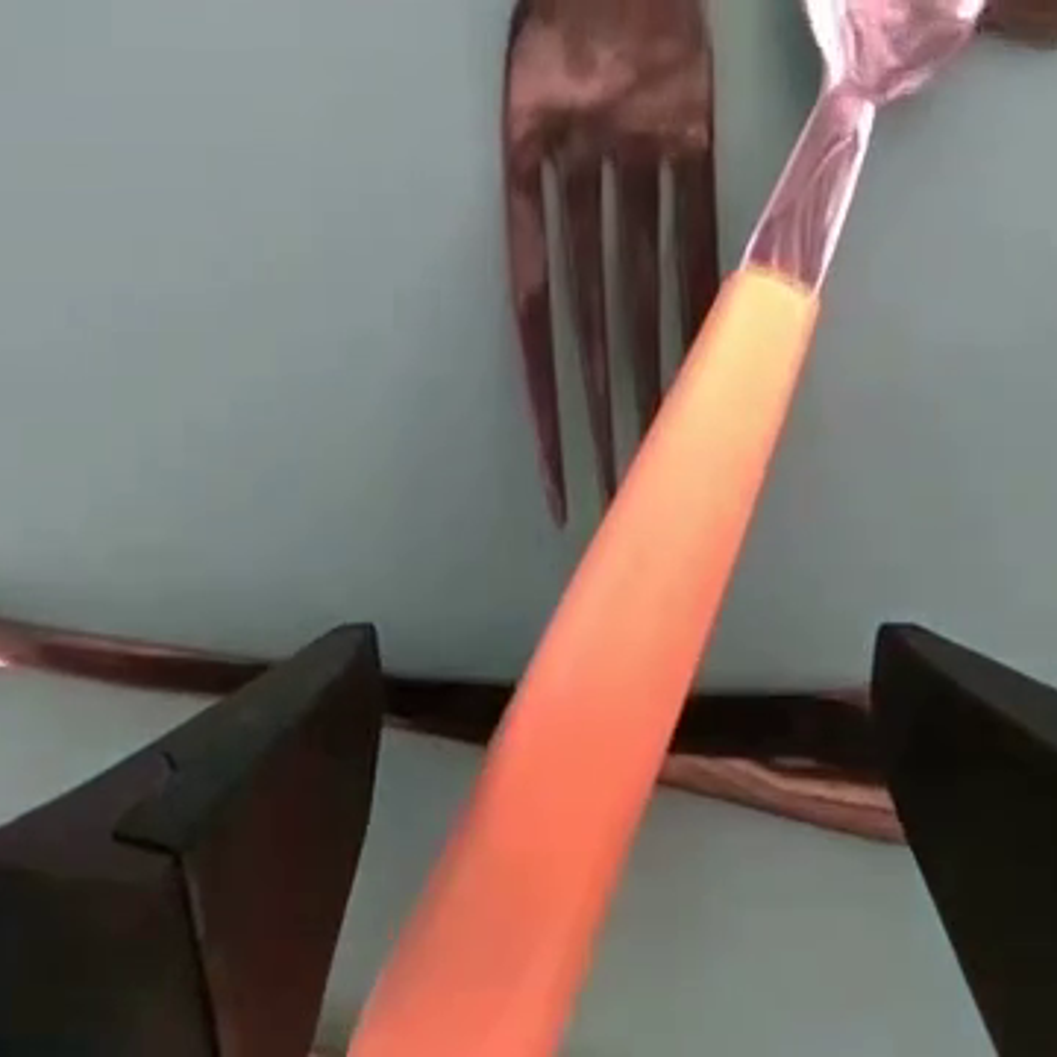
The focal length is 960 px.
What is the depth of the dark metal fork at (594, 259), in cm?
12.0
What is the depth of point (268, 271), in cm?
11.4
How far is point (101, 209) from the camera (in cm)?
11.2
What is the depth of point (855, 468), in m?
0.123
